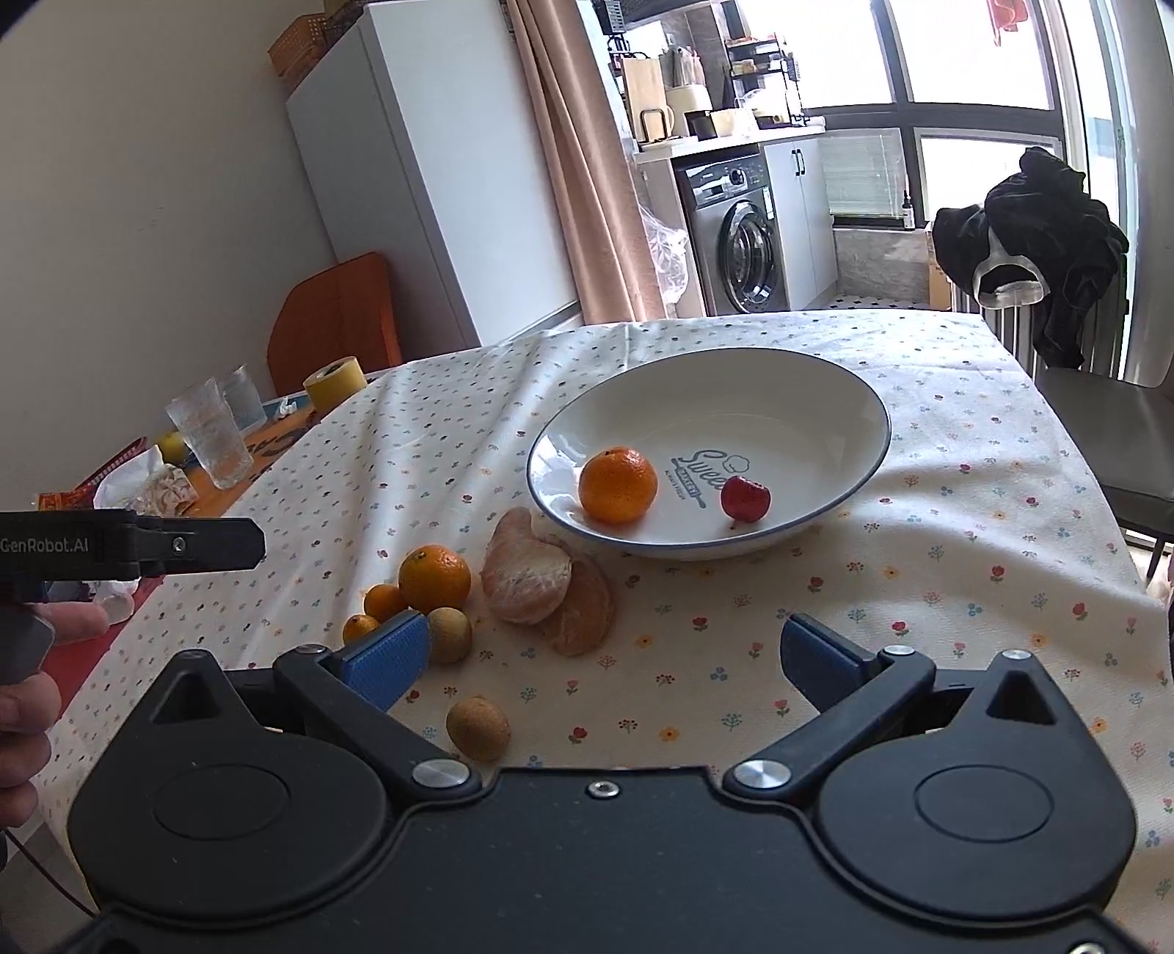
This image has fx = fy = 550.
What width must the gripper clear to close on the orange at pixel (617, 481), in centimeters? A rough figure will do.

Close to 4 centimeters.

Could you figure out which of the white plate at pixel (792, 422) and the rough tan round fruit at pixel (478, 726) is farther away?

The white plate is deeper.

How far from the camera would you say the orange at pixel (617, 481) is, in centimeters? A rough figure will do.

Roughly 29 centimeters from the viewpoint.

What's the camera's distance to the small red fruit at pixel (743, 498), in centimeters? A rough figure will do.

It's roughly 27 centimeters from the lens.

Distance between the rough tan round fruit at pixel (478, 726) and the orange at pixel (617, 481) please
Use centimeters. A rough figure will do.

It comes to 14 centimeters.

